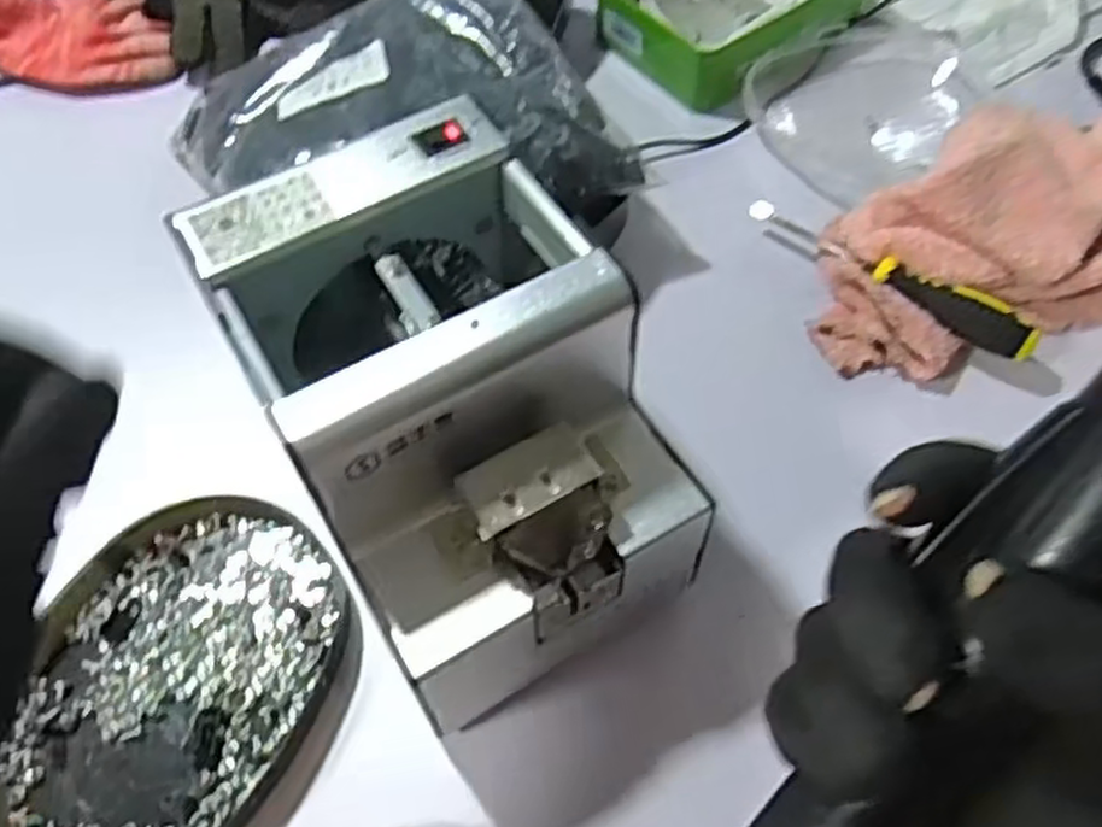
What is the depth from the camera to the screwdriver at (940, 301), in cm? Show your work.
Opposite edges: (750, 204), (1036, 349)
Physical size across the line of sight: about 16.6 cm
Size in pixels = sqrt((1036 - 750)^2 + (349 - 204)^2) = 321 px
Focal length: about 920 px
Distance = focal length * physical size / size in pixels = 920 * 16.6 / 321 = 47.6 cm
